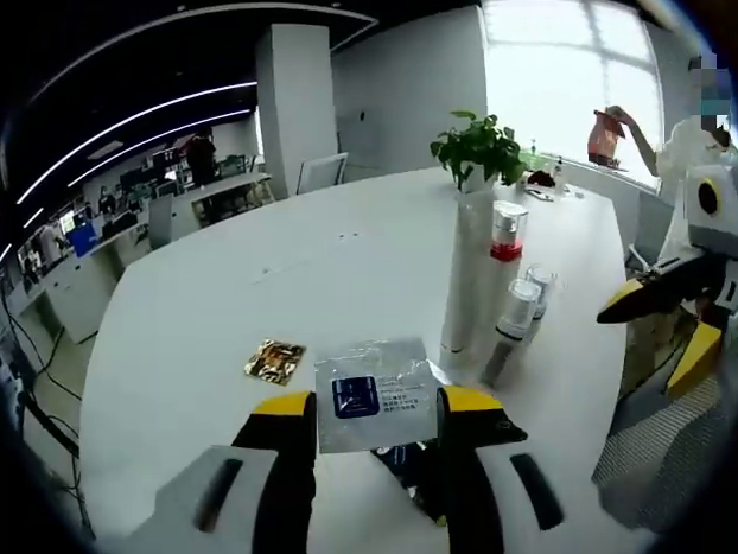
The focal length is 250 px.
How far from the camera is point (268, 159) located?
2648 mm

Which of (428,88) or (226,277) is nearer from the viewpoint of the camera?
(226,277)

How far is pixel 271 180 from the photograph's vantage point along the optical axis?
279.7 centimetres

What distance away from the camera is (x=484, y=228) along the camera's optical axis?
18.2 cm

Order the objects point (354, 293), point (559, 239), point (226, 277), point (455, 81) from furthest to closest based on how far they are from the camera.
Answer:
1. point (455, 81)
2. point (559, 239)
3. point (226, 277)
4. point (354, 293)

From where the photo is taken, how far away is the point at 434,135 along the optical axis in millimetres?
2395

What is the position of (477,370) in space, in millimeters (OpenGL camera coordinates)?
(122, -106, -251)

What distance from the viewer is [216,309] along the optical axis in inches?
15.34

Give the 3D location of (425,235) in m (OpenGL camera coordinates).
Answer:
(0.132, 0.097, -0.572)

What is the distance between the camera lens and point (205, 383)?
0.254m

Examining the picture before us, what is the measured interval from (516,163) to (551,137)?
5.145 ft

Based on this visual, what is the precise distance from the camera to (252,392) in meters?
0.248

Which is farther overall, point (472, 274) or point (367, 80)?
point (367, 80)

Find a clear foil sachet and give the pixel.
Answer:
(373, 393)

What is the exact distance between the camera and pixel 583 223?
2.046ft

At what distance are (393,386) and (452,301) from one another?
4.78 inches

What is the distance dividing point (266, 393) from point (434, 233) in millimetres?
495

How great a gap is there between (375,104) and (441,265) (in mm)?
3174
